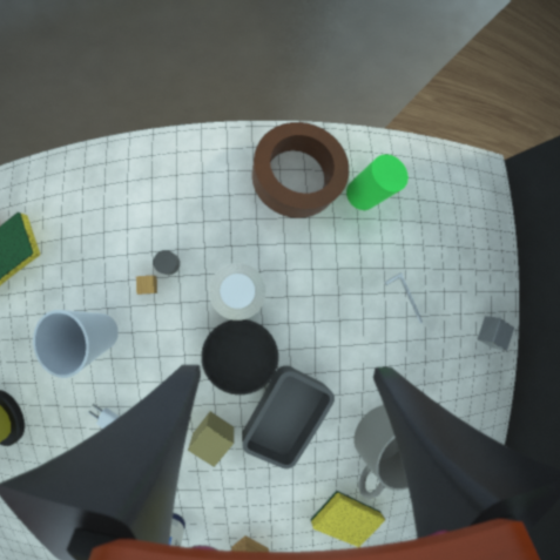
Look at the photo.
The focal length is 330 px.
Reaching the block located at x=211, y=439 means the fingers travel 6.6 centimeters to the left, 21.8 centimeters down and 17.0 centimeters forward.
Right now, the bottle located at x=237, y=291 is 17.7 centimeters from the gripper tips.
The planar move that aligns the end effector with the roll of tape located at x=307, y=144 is 4.5 centimeters to the right and 10.2 centimeters up.
